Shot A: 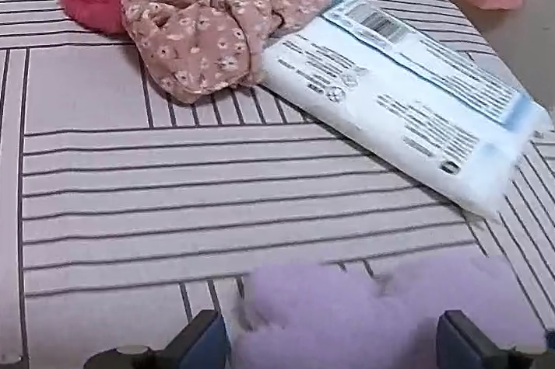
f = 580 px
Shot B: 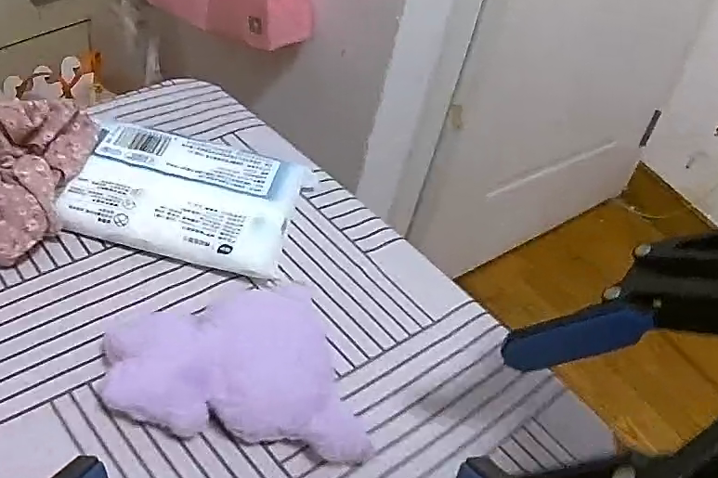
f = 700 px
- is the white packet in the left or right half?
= left
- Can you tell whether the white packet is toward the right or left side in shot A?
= right
